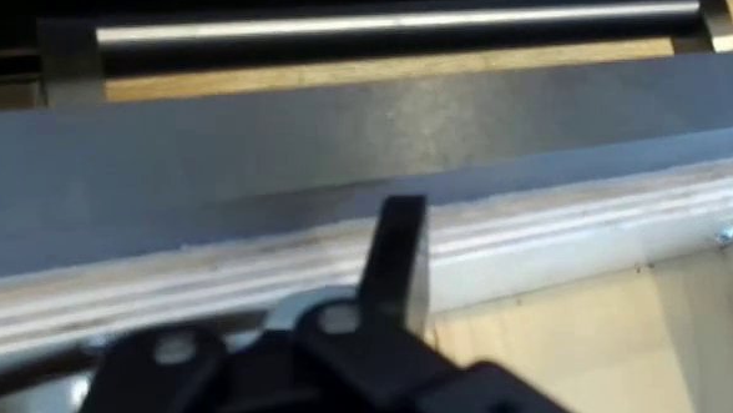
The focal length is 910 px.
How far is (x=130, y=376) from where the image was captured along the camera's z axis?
10.9 cm

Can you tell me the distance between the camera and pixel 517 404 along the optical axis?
0.092m

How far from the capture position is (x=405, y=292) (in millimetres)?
128

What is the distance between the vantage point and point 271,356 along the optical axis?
12.0 cm

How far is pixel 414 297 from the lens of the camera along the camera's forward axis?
0.444 ft

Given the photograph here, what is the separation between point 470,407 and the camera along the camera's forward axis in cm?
9.2
